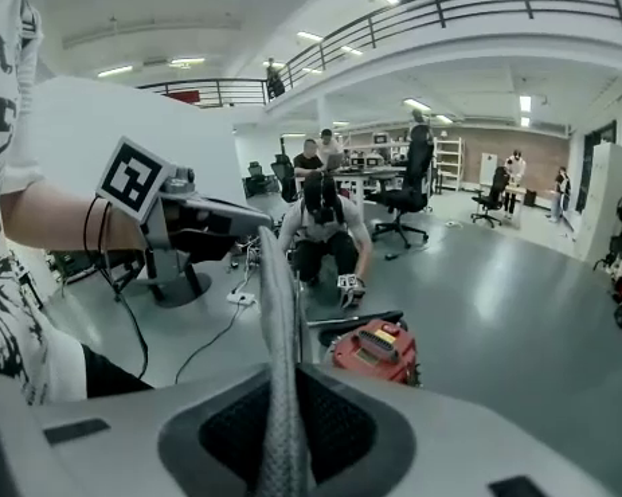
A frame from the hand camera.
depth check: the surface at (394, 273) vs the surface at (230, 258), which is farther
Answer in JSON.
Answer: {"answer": "surface at (230, 258)"}
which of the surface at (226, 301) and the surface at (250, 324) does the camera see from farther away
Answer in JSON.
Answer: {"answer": "surface at (226, 301)"}
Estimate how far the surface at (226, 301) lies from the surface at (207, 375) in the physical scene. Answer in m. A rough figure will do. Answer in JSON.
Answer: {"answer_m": 0.7}
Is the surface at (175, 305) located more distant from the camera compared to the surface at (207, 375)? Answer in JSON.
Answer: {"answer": true}
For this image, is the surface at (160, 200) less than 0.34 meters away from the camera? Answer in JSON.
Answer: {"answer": true}
